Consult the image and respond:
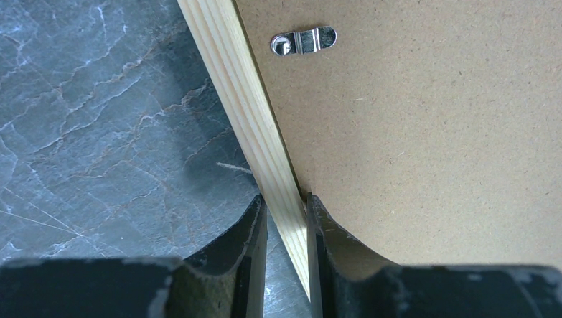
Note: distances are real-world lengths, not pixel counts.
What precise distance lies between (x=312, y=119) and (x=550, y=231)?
20.0 centimetres

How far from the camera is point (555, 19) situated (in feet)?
0.427

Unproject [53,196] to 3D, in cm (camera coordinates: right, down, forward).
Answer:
(-9.8, 1.6, 13.7)

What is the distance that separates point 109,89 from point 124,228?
0.069m

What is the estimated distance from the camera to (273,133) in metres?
0.130

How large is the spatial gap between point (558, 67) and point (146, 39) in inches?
7.19

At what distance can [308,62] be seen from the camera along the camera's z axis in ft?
0.409

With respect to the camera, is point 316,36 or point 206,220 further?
point 206,220

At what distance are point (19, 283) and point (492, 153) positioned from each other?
19.3 centimetres

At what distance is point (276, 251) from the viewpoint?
0.182m

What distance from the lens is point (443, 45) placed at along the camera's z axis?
5.05 inches

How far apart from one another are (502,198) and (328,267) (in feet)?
0.530

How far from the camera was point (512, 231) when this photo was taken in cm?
19.9

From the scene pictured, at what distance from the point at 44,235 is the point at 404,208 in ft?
0.595

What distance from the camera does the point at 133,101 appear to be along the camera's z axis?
12.3 centimetres

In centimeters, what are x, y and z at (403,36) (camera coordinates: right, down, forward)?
(4.9, -4.9, 12.4)

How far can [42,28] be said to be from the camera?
0.106m

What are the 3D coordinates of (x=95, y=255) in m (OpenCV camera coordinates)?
(-0.093, 0.048, 0.157)

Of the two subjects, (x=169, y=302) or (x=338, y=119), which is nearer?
(x=169, y=302)

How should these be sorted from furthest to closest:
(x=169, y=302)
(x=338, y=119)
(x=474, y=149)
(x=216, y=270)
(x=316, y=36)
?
(x=474, y=149) → (x=338, y=119) → (x=316, y=36) → (x=216, y=270) → (x=169, y=302)

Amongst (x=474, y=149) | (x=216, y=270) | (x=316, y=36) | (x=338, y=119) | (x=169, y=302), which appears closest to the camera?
(x=169, y=302)

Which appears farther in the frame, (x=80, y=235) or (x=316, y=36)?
(x=80, y=235)

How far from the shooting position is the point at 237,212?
0.161 m
